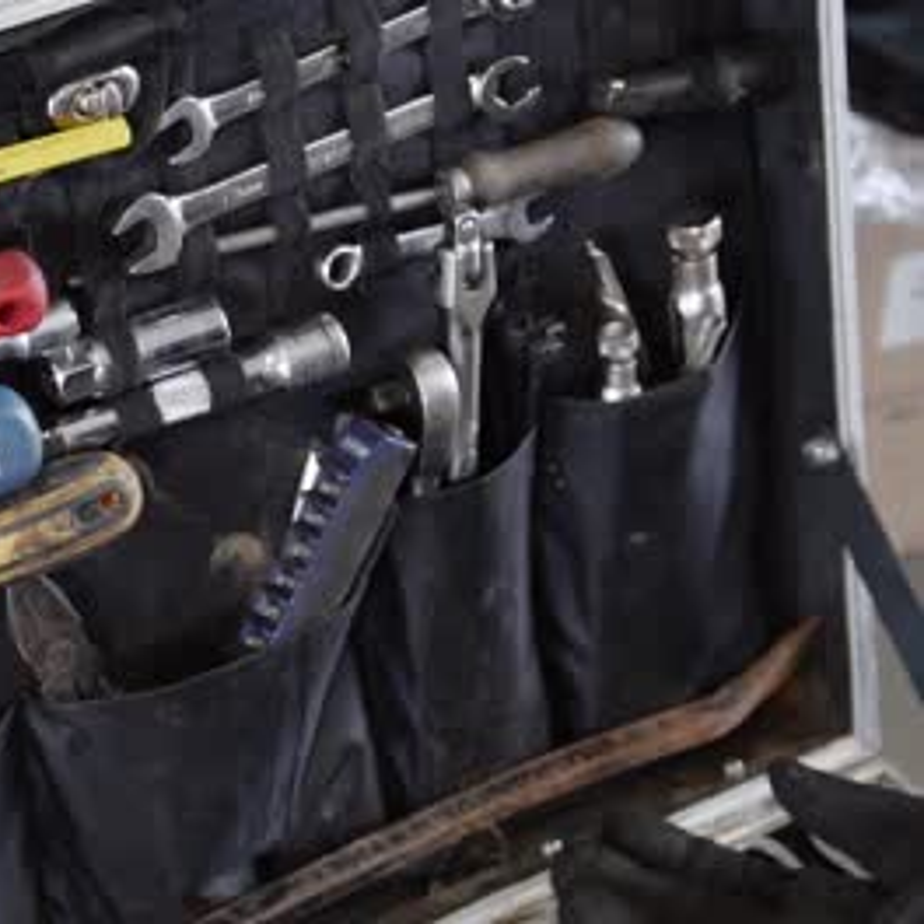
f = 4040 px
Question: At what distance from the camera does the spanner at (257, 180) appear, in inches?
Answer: 59.1

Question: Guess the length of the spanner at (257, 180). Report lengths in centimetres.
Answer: 16.1

